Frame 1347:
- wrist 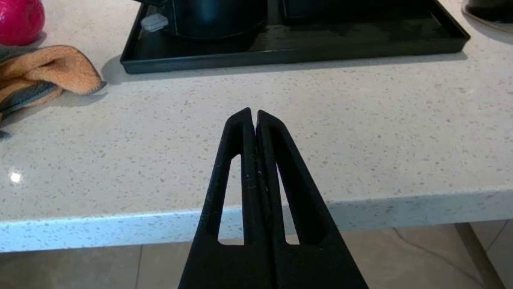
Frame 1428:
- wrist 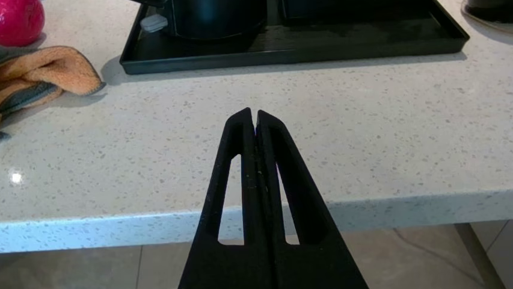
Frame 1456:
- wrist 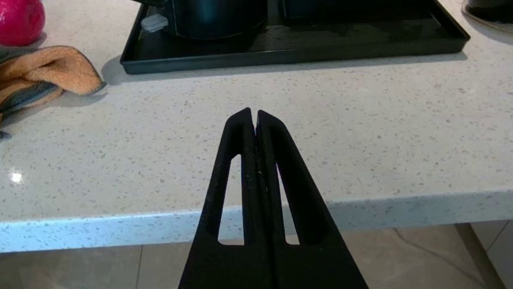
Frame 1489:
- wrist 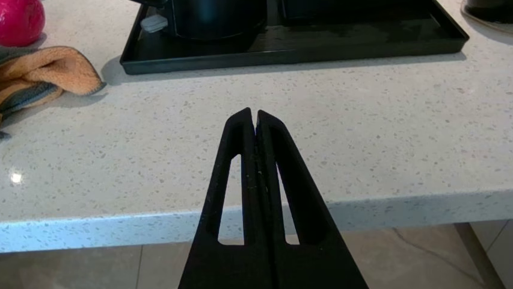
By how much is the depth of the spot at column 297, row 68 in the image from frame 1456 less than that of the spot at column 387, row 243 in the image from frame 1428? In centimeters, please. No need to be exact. 87 cm.
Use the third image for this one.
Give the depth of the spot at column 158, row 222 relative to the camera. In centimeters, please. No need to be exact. ~29 cm.
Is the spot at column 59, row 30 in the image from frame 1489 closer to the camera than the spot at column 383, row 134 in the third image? No.
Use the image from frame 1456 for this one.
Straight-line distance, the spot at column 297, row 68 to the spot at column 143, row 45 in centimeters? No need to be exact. ~18 cm.
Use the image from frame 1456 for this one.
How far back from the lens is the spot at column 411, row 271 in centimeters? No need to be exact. ~122 cm.
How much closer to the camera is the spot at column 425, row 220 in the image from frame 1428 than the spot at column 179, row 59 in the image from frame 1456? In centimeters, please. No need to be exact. 10 cm.
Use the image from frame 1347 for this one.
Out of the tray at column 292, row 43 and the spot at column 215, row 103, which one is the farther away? The tray at column 292, row 43.
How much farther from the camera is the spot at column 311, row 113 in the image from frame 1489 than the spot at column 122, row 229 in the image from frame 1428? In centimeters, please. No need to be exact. 7 cm.
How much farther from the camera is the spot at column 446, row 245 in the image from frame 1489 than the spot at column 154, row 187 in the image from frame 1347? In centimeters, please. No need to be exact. 97 cm.
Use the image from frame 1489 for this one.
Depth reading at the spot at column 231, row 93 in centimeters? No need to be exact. ~39 cm.
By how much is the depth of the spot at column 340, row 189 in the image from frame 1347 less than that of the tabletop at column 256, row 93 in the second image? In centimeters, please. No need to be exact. 9 cm.
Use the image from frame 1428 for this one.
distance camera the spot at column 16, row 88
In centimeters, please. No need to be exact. ~37 cm.
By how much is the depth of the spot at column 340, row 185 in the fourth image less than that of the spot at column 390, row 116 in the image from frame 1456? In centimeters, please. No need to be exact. 5 cm.
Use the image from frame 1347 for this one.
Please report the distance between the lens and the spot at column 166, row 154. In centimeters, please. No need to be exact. ~33 cm.
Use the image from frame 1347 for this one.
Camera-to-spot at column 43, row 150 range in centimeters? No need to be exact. ~34 cm.
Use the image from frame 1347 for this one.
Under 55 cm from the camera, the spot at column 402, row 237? No.
